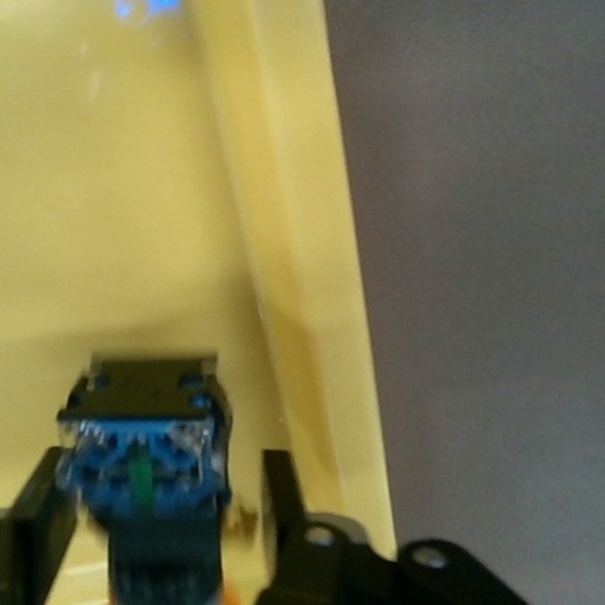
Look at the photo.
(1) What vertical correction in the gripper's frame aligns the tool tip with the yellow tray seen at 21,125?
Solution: Up by 9.4 cm.
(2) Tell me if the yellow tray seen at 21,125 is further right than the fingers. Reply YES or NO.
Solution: NO.
